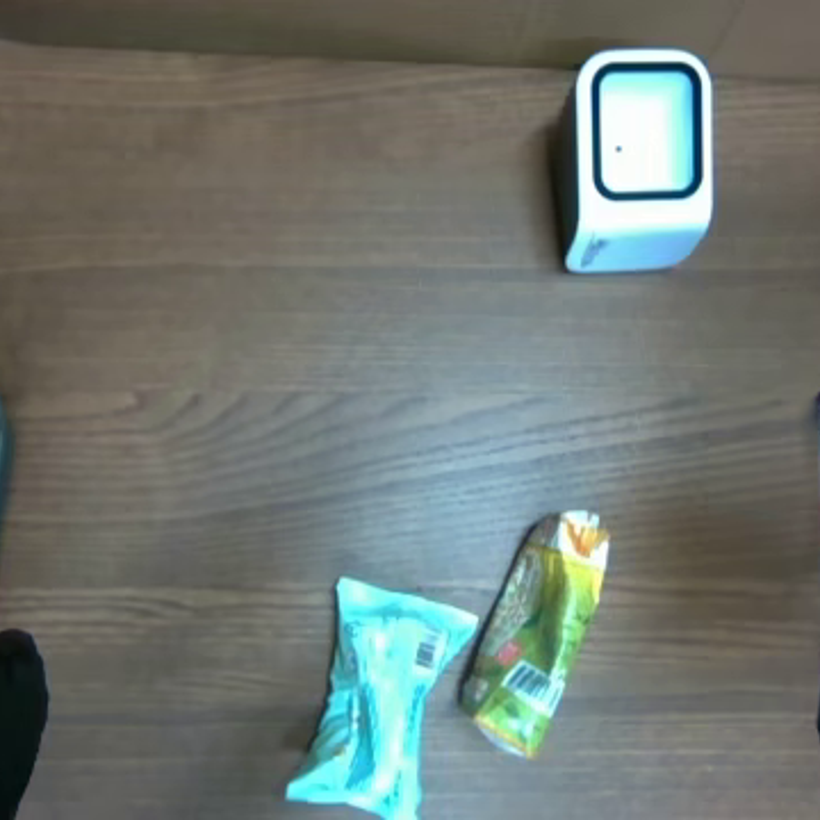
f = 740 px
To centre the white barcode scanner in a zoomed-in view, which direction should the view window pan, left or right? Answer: right
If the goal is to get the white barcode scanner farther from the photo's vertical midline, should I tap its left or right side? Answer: left
